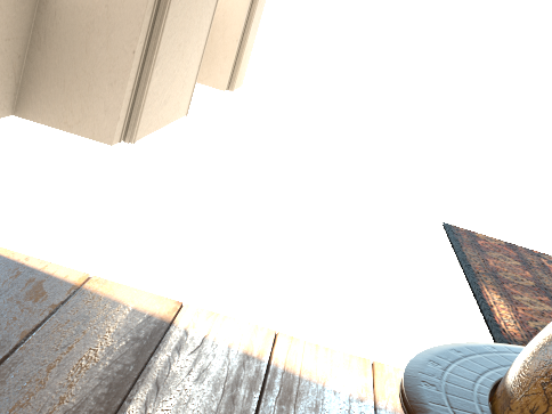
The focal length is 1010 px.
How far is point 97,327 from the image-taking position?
14.9ft

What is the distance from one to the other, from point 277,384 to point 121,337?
73 centimetres

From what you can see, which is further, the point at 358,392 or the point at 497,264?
the point at 497,264

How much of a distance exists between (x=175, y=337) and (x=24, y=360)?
919 millimetres

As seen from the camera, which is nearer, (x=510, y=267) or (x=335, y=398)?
(x=335, y=398)

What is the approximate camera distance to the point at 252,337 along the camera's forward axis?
505 cm

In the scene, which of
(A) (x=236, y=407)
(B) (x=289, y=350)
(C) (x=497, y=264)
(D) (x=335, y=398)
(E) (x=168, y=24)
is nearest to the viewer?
(A) (x=236, y=407)

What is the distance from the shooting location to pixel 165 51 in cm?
981

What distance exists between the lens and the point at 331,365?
499cm

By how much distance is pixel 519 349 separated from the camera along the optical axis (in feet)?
7.87

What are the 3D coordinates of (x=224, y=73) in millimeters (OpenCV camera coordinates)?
(-838, -2150, 16700)

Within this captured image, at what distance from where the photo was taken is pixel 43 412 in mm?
3572

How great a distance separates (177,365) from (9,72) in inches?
195

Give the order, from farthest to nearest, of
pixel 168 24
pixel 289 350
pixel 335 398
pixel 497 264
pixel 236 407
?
1. pixel 168 24
2. pixel 497 264
3. pixel 289 350
4. pixel 335 398
5. pixel 236 407

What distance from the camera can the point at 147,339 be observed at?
4.59 m

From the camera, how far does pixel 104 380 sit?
157 inches

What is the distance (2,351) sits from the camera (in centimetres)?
399

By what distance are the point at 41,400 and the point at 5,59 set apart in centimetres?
532

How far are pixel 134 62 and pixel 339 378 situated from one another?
15.9ft

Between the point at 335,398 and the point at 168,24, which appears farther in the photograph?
the point at 168,24

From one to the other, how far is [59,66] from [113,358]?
17.0 feet

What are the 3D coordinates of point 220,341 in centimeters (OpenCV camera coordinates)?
(-27, 65, 484)

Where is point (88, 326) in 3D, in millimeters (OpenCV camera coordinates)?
(-841, 538, 4528)
